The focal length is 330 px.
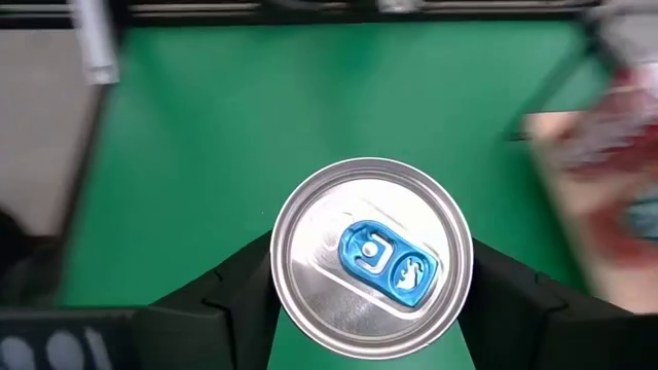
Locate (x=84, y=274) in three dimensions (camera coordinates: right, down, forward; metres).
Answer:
(-0.249, 0.089, 0.332)

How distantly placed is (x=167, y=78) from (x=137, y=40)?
3.73 inches

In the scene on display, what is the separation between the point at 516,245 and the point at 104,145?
1.632 feet

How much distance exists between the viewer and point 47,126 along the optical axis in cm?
41.0

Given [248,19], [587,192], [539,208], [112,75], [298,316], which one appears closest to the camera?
[298,316]

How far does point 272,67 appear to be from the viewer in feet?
1.55

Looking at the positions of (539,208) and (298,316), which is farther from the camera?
(539,208)

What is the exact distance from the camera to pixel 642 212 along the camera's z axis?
29.3 centimetres

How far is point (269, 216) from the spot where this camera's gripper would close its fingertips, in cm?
27.3

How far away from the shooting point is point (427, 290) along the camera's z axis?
0.276 feet

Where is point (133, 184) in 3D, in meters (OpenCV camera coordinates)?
(-0.228, -0.002, 0.380)

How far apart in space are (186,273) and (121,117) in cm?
22.9

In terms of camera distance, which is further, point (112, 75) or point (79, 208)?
point (112, 75)

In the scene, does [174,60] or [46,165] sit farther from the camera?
[174,60]

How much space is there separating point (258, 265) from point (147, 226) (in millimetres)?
335

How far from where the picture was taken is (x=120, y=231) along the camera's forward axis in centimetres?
35.4

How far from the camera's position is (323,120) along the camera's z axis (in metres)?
0.43

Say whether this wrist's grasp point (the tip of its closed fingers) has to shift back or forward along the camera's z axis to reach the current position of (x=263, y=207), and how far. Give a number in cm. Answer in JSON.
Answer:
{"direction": "forward", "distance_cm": 26.6}

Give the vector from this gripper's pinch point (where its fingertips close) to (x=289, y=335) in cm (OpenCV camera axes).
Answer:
(-5.2, 12.4, 20.8)

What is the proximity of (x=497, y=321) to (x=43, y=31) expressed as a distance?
668 mm

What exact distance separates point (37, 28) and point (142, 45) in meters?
0.16

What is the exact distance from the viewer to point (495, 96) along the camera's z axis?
0.47 metres

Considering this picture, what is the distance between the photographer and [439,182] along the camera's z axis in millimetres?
401

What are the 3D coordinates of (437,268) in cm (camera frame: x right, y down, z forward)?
(2.7, 2.1, 8.5)

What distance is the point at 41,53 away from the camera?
464mm

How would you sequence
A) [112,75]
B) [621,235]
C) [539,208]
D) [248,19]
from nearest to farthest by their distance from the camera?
1. [621,235]
2. [539,208]
3. [112,75]
4. [248,19]

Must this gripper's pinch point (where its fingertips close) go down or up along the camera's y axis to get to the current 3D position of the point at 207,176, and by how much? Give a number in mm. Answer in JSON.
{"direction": "up", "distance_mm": 30}
